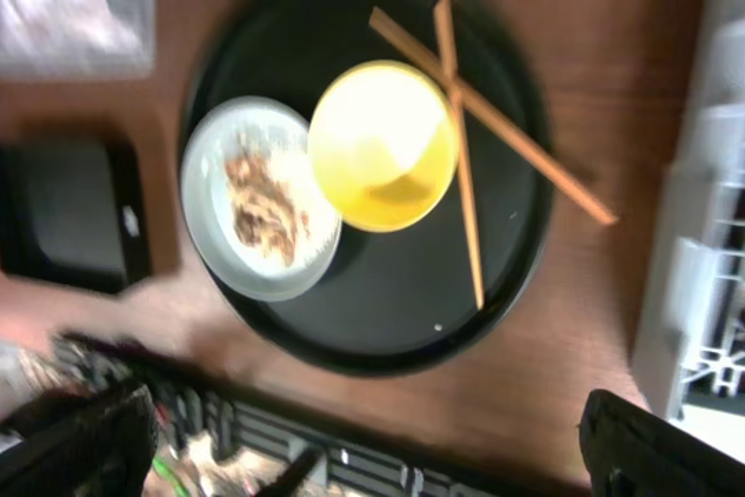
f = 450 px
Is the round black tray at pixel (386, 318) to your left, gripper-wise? Nope
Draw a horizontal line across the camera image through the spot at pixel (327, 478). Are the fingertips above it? Yep
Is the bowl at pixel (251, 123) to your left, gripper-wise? Yep
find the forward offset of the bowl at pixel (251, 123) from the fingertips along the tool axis 36.0 cm
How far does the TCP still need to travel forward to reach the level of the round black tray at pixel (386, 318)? 28.2 cm
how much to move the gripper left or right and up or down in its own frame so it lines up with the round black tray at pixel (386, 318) Right 1.8 cm, then down 16.3 cm
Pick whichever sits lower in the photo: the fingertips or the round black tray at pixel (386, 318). The fingertips
